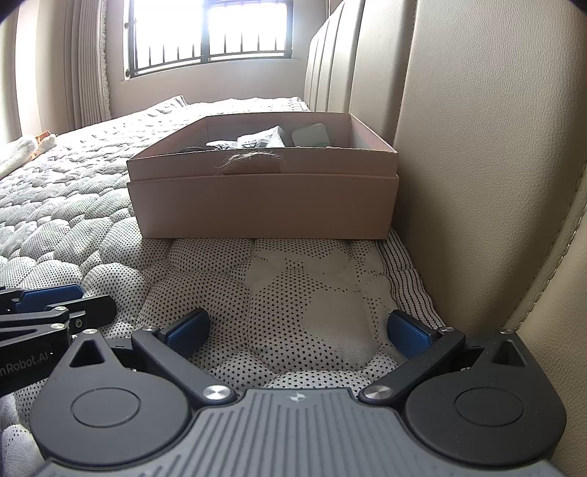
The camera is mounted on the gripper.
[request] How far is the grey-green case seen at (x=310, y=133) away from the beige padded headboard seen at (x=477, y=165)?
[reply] approx. 25.6 cm
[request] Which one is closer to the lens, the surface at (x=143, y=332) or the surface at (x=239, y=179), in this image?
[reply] the surface at (x=143, y=332)
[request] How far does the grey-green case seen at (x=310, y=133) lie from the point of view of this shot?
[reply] approx. 33.3 cm
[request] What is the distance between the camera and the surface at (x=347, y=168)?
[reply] approx. 17.0 cm
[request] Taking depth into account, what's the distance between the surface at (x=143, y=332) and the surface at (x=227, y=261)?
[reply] approx. 10.4 cm
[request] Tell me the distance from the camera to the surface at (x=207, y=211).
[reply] approx. 18.8 cm
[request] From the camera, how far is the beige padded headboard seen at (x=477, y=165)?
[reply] approx. 11.2 cm
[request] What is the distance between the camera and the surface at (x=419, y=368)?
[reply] approx. 6.5 cm
